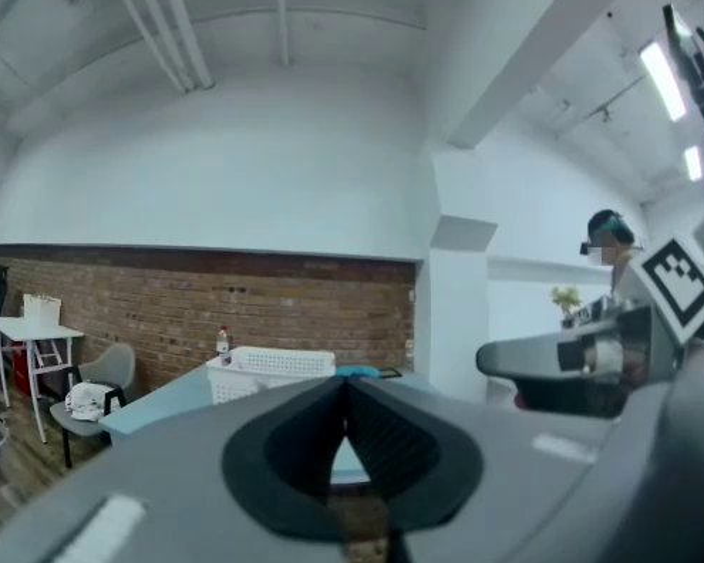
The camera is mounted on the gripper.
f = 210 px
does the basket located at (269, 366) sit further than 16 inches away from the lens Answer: yes
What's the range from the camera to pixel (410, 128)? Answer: 54.6 inches
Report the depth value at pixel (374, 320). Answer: 51.6 inches
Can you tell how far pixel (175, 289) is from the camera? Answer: 43.7 inches
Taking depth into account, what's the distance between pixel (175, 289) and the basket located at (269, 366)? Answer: 36.3 inches
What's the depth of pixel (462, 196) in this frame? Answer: 44.0 inches
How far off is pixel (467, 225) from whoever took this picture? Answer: 44.7 inches
